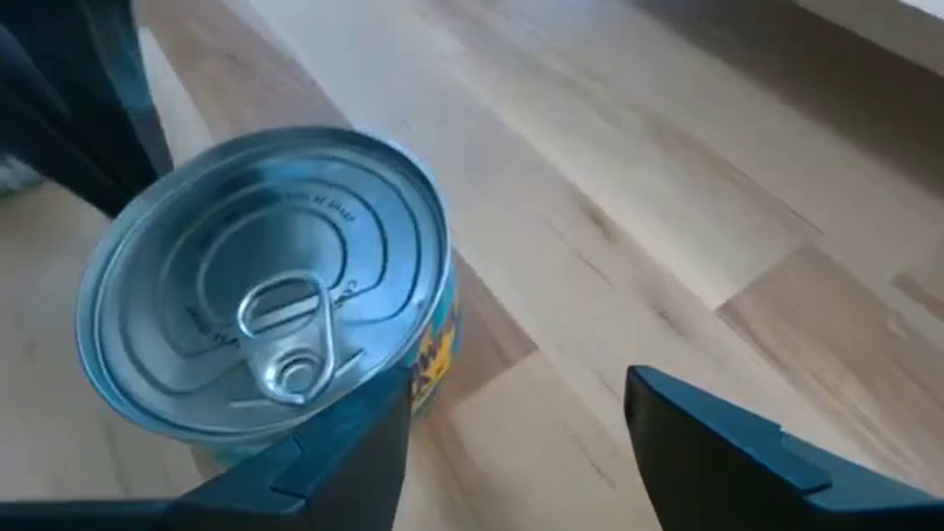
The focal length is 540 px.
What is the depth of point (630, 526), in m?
0.118
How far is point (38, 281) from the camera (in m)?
0.170
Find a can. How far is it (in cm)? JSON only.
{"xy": [268, 290], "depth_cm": 11.9}
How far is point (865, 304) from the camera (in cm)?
14.0
